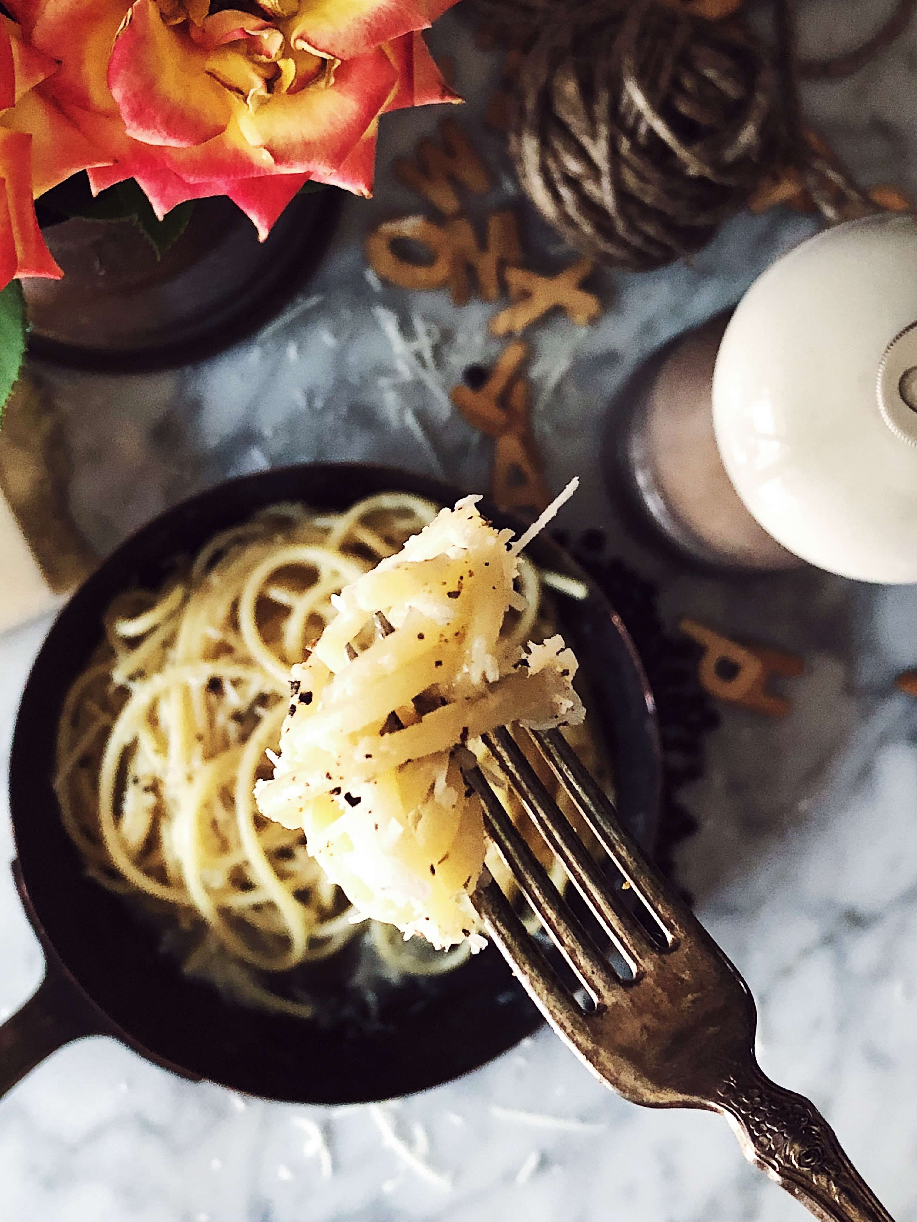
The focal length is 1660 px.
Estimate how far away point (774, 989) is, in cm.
48.4
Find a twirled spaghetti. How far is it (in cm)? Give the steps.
Pixel: (216, 739)
Edges: (187, 967), (279, 505)
Apparent size = sqrt((279 - 187)^2 + (967 - 505)^2) = 471 px
Real size: about 12.8 cm
Depth = focal length * real size / apparent size = 1660 * 12.8 / 471 = 45.1 cm
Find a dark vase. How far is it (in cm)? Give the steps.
Pixel: (174, 285)
Edges: (32, 324), (330, 238)
Apparent size = sqrt((330 - 32)^2 + (324 - 238)^2) = 310 px
Real size: about 8.3 cm
Depth = focal length * real size / apparent size = 1660 * 8.3 / 310 = 44.4 cm
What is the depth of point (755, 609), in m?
0.483
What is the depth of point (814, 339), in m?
0.376
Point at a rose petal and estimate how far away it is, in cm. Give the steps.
Pixel: (327, 116)
Edges: (272, 155), (394, 67)
Apparent size = sqrt((394 - 272)^2 + (155 - 67)^2) = 150 px
Real size: about 2.7 cm
Depth = focal length * real size / apparent size = 1660 * 2.7 / 150 = 29.9 cm
